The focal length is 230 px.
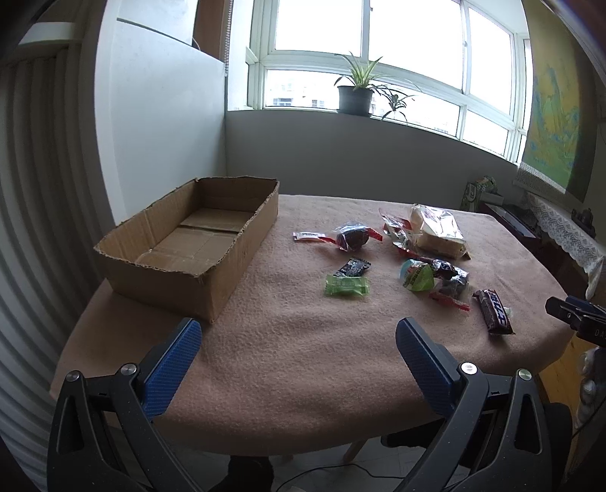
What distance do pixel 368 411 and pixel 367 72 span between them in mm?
983

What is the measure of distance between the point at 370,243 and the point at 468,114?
1940 millimetres

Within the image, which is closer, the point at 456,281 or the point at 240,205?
the point at 456,281

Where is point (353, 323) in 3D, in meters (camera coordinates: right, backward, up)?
(0.053, -0.212, -0.070)

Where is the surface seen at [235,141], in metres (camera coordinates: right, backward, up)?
(-0.241, -0.800, 0.421)

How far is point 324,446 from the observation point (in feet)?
0.41

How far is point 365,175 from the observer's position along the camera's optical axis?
879 millimetres

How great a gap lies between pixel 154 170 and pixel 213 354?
0.38 metres

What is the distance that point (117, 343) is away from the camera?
0.16 m

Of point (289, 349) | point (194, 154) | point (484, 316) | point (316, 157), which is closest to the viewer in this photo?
point (289, 349)

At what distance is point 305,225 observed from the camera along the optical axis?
375 millimetres

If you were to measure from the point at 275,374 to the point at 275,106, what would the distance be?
5.420ft

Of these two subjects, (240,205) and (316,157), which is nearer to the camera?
(240,205)

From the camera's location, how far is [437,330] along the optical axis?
0.20 m

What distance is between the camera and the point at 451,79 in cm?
115.7

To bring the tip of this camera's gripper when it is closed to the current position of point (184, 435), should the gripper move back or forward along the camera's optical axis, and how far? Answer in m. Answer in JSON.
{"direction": "back", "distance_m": 0.018}

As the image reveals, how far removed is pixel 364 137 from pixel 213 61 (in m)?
0.61

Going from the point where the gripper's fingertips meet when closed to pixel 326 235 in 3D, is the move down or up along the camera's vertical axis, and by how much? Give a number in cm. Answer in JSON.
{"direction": "up", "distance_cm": 5.8}

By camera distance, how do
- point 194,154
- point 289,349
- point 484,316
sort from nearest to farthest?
point 289,349, point 484,316, point 194,154

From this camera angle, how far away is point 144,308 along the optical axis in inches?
8.00

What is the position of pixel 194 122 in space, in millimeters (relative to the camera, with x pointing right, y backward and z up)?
(-280, -511, 347)

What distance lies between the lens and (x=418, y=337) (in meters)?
0.08

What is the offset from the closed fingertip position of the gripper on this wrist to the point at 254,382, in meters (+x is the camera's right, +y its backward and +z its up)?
(-0.034, -0.026, -0.066)

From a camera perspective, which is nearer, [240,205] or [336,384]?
[336,384]

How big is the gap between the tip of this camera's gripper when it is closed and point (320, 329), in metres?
0.09

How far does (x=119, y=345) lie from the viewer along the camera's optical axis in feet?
0.53

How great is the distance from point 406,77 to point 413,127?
93.0 centimetres
